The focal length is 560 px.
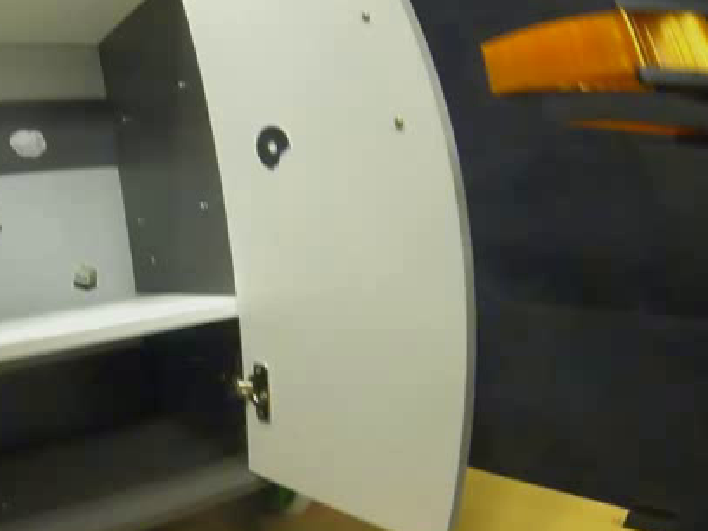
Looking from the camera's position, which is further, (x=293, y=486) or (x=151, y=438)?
(x=151, y=438)

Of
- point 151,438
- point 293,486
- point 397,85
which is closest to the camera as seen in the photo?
point 397,85

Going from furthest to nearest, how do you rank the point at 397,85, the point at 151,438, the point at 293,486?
the point at 151,438 > the point at 293,486 > the point at 397,85

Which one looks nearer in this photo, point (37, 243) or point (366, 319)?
point (366, 319)

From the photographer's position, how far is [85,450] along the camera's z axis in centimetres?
56.1

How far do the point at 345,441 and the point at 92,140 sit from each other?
547 millimetres

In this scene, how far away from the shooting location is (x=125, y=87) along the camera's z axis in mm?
649

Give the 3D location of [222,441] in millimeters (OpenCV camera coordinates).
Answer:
(-140, 225, 583)

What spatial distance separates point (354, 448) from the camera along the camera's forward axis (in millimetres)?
438

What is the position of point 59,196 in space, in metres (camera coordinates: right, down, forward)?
(-0.370, -0.112, 0.640)

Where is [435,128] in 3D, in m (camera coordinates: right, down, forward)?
(0.061, -0.100, 0.360)

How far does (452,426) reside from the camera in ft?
1.235

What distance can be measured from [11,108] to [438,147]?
1.817 feet

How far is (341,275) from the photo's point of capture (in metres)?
0.434

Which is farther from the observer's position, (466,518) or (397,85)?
(466,518)

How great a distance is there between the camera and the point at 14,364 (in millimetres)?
569

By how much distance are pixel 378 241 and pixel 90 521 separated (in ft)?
1.224

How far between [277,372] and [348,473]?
12.3cm

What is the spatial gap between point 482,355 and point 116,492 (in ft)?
2.482

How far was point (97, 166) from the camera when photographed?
2.236ft

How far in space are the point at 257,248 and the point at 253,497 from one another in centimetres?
30.6

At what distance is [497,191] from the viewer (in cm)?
109.9

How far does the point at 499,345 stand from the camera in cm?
106.5
